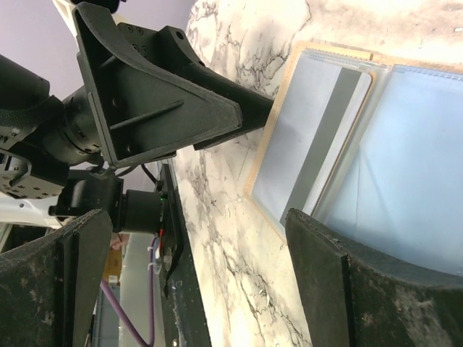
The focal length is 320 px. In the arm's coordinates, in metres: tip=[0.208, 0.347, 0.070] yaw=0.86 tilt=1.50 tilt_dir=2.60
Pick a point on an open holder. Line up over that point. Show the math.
Open holder: at (406, 144)
Spot straight below the gripper: (303, 230)
Gap right in the picture ≈ 0.069 m
Gap up in the picture ≈ 0.010 m
Picture right, in the arm's axes = (cos(yaw), sin(yaw)) = (cos(0.86), sin(0.86)) = (0.652, 0.758)
Picture up, in the arm's axes = (-sin(yaw), cos(yaw)) = (-0.758, 0.652)
Move = gap right * picture right + gap up * picture up = 0.069 * (0.652, 0.758) + 0.010 * (-0.758, 0.652) = (0.037, 0.059) m
New position = tip + move = (0.208, 0.347) + (0.037, 0.059) = (0.245, 0.406) m
Distance to move = sqrt(0.037^2 + 0.059^2) = 0.070 m
Lined up to begin with (within 0.02 m)? 0.070 >= 0.02, so no
